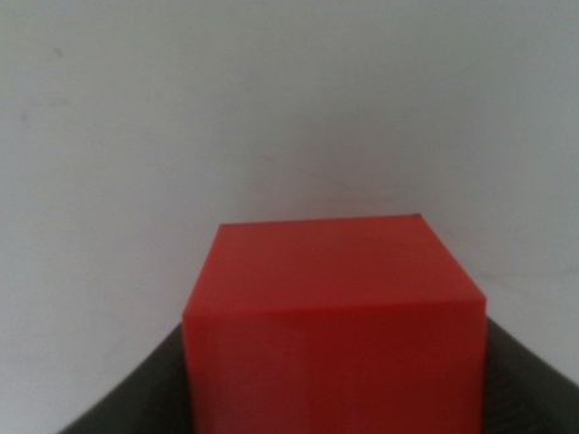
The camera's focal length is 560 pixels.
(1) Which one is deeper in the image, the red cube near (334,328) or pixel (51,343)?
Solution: pixel (51,343)
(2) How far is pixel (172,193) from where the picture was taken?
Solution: 15.9 centimetres
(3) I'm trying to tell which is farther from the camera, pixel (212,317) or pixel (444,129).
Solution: pixel (444,129)
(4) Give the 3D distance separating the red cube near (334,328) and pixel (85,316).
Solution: 10.0 centimetres
